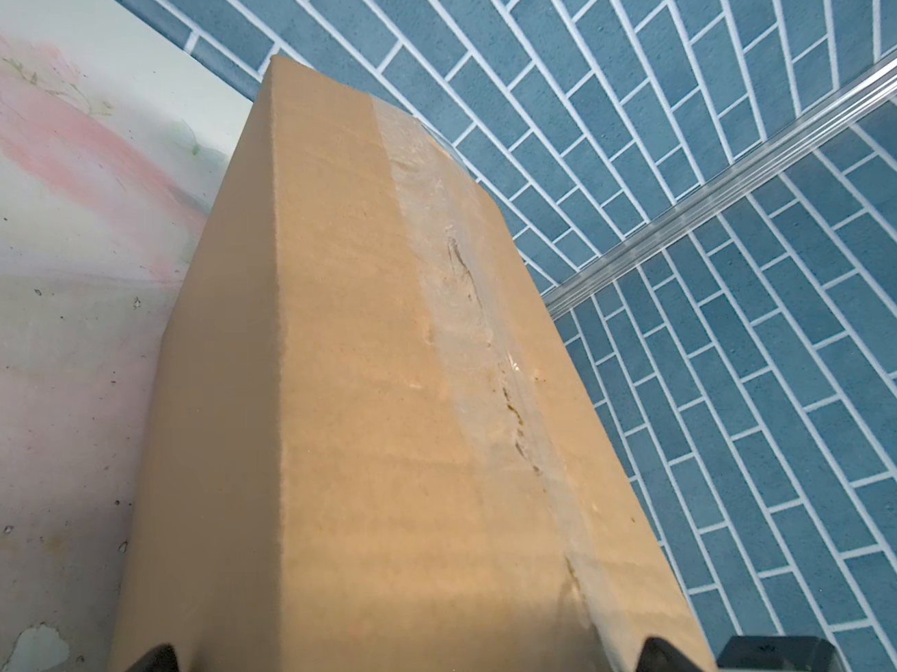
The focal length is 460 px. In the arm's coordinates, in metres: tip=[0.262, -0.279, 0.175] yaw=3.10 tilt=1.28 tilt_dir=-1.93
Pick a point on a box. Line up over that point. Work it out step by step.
Box: pixel (401, 577)
Going straight down, the gripper lands at: (400, 663)
Error right in the image ≈ -0.013 m
Error up in the image ≈ 0.009 m
Image right, in the arm's axes = (cos(yaw), sin(yaw)) = (cos(3.10), sin(3.10)) = (-0.999, 0.042)
Image up, in the arm's axes = (-sin(yaw), cos(yaw)) = (-0.042, -0.999)
Move = error right × image right + error up × image up = -0.013 × (-0.999, 0.042) + 0.009 × (-0.042, -0.999) = (0.013, -0.010) m
Goal = tip + move = (0.262, -0.279) + (0.013, -0.010) = (0.275, -0.289) m
Distance to move = √(0.013² + (-0.010)²) = 0.016 m
Lined up to begin with (within 0.02 m)? 0.016 < 0.02, so yes
